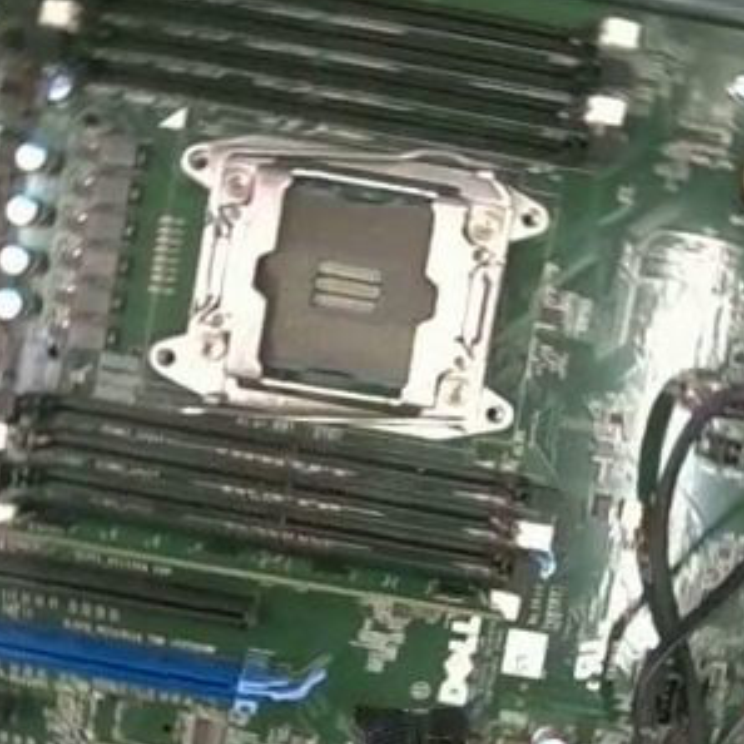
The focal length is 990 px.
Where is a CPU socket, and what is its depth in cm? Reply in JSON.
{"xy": [349, 269], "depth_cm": 27.6}
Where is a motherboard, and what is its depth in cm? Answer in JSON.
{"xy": [271, 291], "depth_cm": 27.6}
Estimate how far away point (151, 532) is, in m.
0.282
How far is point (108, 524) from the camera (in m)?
0.282
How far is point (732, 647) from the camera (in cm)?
28.3
